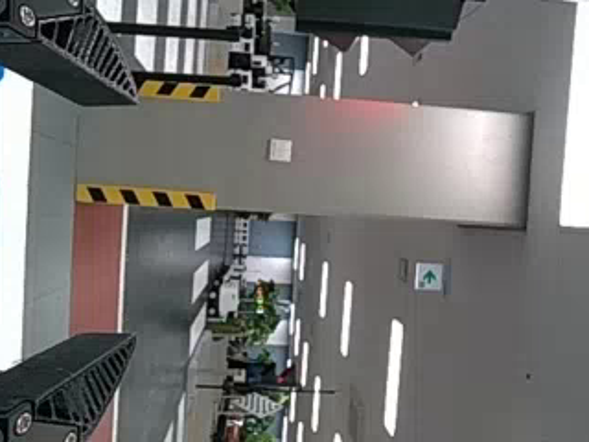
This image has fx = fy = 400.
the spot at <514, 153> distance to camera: 243 cm
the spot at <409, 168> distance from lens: 238 cm
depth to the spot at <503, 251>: 265 cm
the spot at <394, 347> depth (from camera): 443 cm
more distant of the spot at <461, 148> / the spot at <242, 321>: the spot at <242, 321>
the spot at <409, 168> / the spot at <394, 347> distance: 270 cm
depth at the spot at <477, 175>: 241 cm
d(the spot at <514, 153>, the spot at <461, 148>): 33 cm
